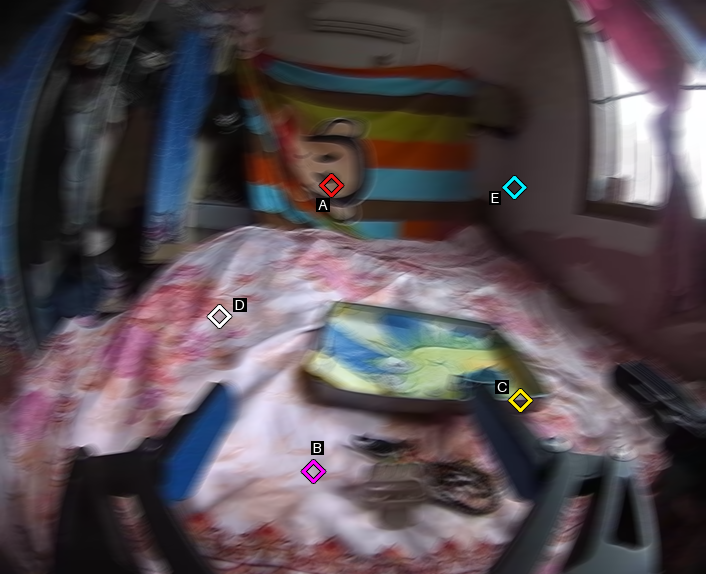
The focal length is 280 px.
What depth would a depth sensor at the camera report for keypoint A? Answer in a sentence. In camera coordinates, keypoint A has a depth of 64.0 inches.
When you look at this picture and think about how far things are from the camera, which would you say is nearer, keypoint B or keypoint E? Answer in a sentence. Of keypoint B and keypoint E, nearest the camera position is keypoint B.
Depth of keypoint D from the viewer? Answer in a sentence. The distance from the camera to keypoint D is 16.2 inches.
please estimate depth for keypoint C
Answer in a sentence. Relative to the camera, keypoint C sits at a depth of 12.5 inches.
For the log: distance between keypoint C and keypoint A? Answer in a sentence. distance from keypoint C to keypoint A is roughly 61.6 inches
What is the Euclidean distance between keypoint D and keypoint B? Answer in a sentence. The direct distance between keypoint D and keypoint B works out to 11.3 inches.
